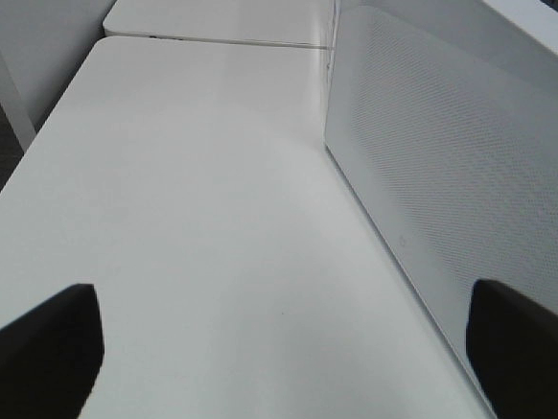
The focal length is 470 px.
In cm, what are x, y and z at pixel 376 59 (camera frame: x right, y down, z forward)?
(8.0, -12.3, 38.6)

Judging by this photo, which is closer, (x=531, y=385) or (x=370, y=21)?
(x=531, y=385)

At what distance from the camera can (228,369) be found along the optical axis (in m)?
0.37

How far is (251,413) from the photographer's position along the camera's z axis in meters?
0.35

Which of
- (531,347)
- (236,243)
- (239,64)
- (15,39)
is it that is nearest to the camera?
(531,347)

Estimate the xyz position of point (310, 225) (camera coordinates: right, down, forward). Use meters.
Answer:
(0.031, 0.016, 0.466)

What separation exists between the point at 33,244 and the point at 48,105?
261mm

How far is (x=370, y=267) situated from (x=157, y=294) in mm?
191

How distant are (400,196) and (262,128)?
22.2 centimetres

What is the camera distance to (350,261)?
438mm

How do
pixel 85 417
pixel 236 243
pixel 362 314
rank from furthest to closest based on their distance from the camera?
pixel 236 243 > pixel 362 314 > pixel 85 417

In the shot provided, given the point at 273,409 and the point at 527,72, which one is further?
the point at 273,409

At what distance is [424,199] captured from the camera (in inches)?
14.38

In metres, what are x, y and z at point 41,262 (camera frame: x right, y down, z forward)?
(-0.215, 0.048, 0.439)

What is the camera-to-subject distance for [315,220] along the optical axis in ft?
1.54

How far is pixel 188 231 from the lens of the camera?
1.515 feet

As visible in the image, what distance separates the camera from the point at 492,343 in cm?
11.0

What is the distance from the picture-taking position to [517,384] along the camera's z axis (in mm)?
101

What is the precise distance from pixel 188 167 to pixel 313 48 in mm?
289

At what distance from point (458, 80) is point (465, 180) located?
65 millimetres

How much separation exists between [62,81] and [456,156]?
1.841 ft

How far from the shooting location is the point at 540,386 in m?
0.09
